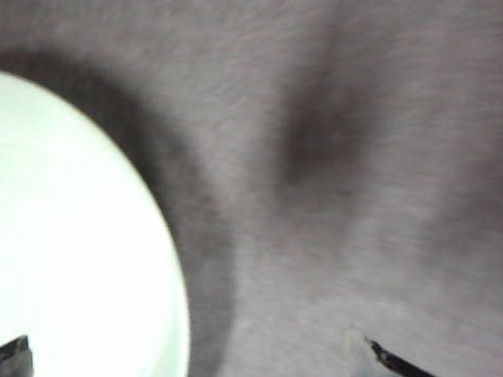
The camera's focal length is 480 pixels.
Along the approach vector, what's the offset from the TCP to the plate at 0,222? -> about 9.5 centimeters
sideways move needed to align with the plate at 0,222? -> left 8.7 centimeters
